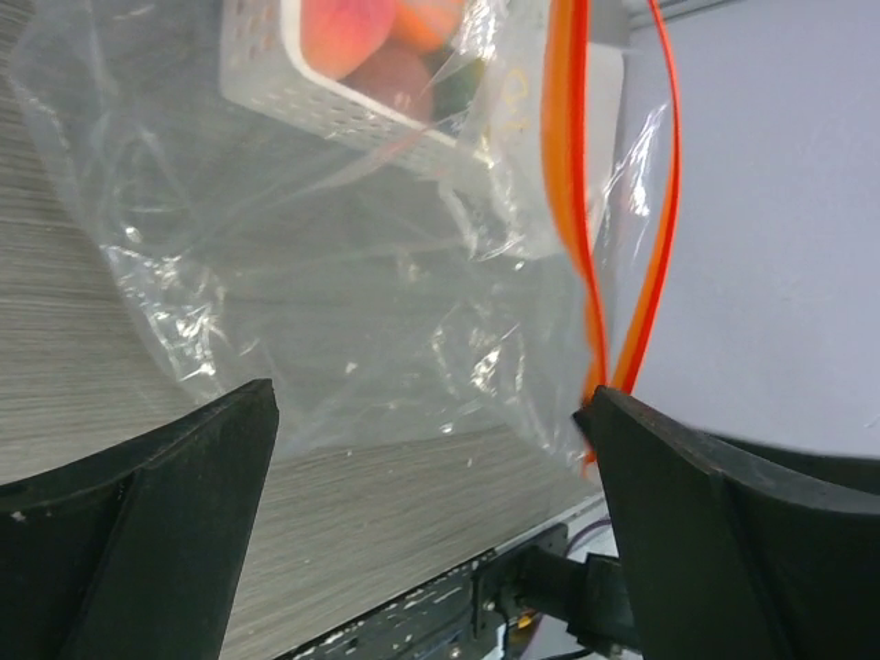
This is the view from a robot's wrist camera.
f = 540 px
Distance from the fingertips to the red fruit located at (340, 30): twenty-three centimetres.
